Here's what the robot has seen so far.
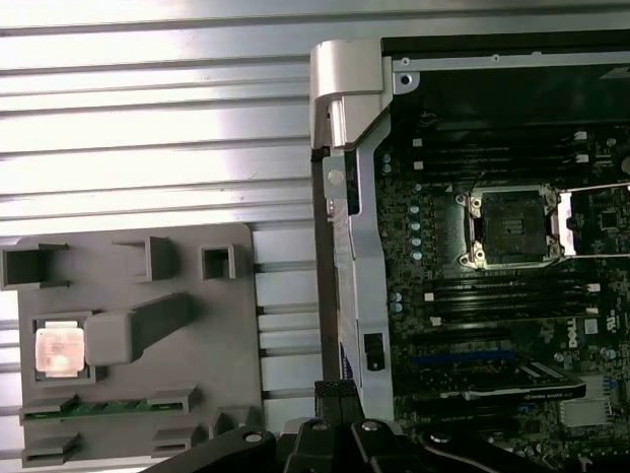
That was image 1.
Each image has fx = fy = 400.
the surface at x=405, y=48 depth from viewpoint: 217 mm
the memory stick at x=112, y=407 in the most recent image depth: 351 mm
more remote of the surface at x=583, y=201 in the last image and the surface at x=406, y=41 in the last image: The surface at x=583, y=201 in the last image
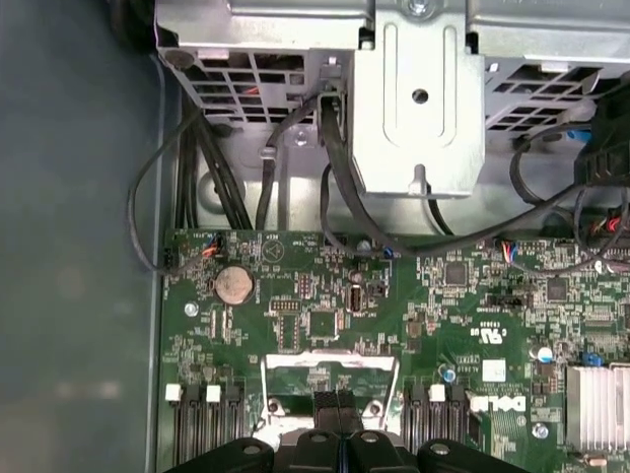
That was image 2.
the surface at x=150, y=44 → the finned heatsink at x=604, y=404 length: 290 mm
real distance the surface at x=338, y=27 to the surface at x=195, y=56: 56 mm
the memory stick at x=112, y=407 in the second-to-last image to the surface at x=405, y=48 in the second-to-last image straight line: 367 mm
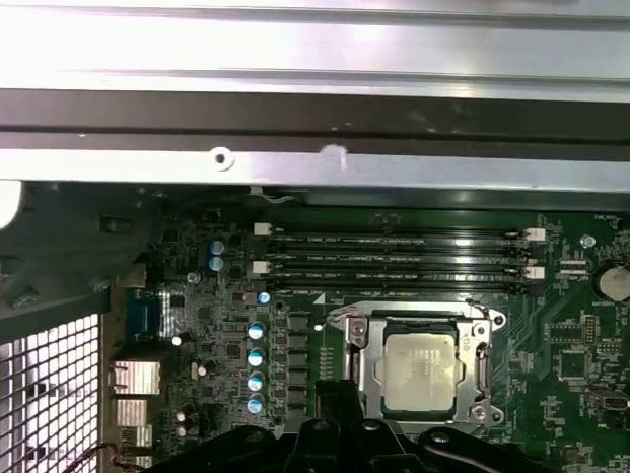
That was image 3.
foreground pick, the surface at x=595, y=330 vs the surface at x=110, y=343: The surface at x=110, y=343
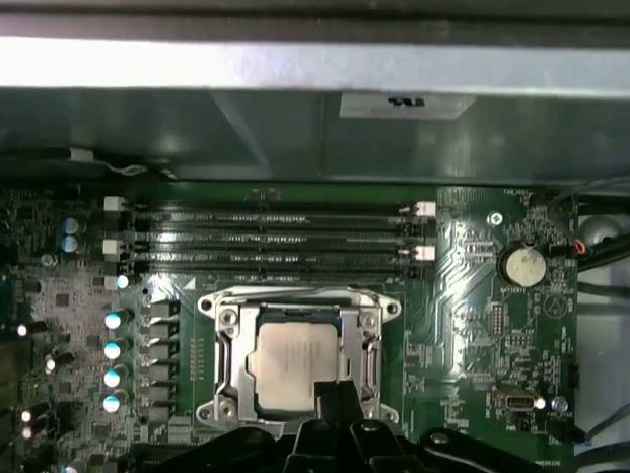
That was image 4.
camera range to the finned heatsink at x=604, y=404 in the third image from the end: 213 mm
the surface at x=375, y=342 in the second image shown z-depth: 222 mm
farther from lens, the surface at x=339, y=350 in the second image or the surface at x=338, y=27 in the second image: The surface at x=339, y=350 in the second image
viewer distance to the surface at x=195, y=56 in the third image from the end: 155 mm
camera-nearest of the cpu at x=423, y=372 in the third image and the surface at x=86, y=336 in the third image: The surface at x=86, y=336 in the third image
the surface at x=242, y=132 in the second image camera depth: 244 mm
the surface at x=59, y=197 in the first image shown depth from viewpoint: 379 mm
